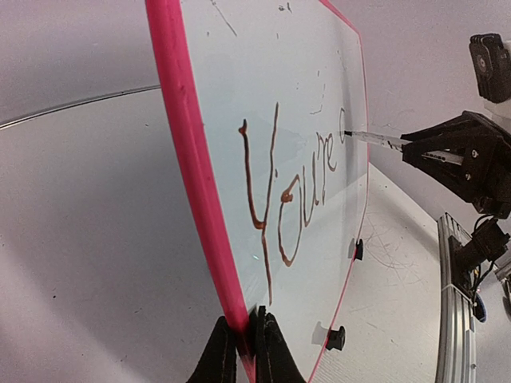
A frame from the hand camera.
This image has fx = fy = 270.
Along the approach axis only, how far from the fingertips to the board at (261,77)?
About 0.9 in.
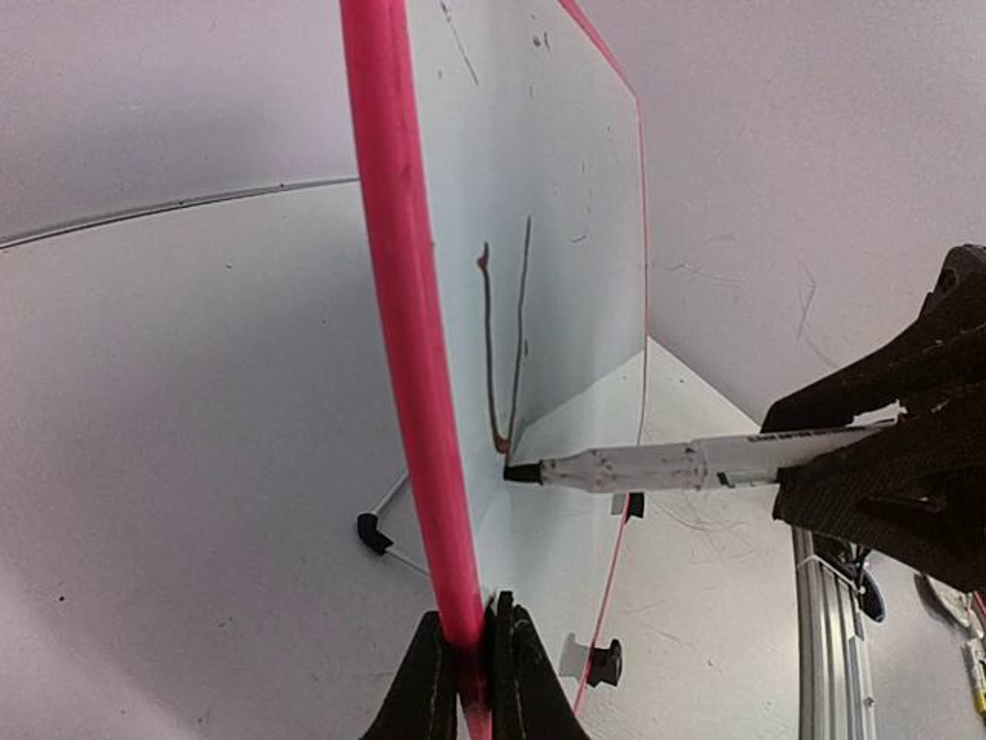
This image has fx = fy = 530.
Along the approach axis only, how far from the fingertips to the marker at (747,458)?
About 0.4 in.
